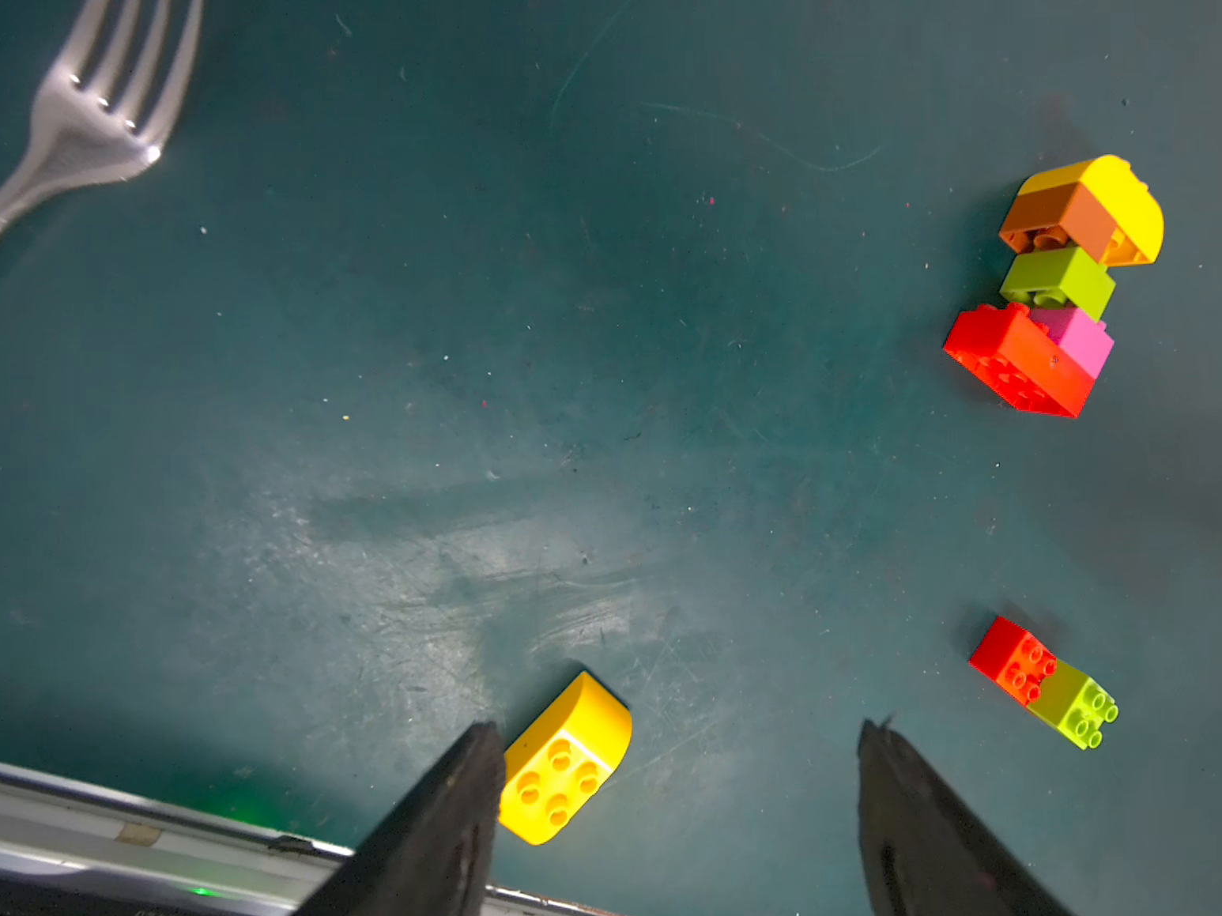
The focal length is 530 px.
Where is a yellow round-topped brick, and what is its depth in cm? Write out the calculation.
Position in the image: (569, 748)
Endpoints: (526, 730), (593, 793)
Apparent size = sqrt((593 - 526)**2 + (793 - 730)**2) = 92 px
True size ~ 3.6 cm
Depth = focal length * true size / apparent size = 530 * 3.6 / 92 = 20.7 cm
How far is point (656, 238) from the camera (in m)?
0.203
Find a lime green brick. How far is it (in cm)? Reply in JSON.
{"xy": [1054, 278], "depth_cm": 22.9}
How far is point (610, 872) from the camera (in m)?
0.247
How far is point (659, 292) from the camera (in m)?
0.206
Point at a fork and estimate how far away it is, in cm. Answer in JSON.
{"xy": [95, 136], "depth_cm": 14.6}
